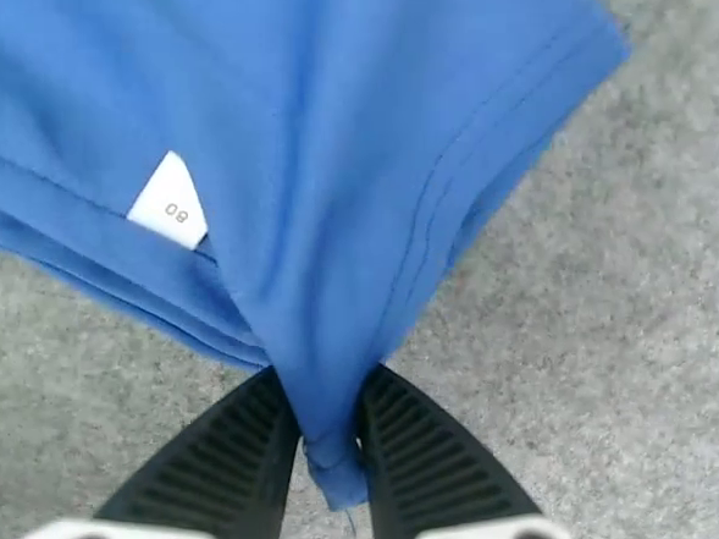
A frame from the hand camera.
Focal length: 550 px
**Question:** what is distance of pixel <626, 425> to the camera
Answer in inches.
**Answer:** 8.0 in.

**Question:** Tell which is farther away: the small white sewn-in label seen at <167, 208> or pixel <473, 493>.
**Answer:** The small white sewn-in label seen at <167, 208>.

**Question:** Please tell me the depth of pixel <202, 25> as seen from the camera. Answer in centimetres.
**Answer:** 13.1 cm.

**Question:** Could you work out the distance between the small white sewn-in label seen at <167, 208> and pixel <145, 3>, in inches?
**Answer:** 1.9 in.

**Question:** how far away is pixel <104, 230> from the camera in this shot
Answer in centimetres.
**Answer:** 13.9 cm.

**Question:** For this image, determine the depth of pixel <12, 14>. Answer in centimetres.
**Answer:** 12.7 cm.

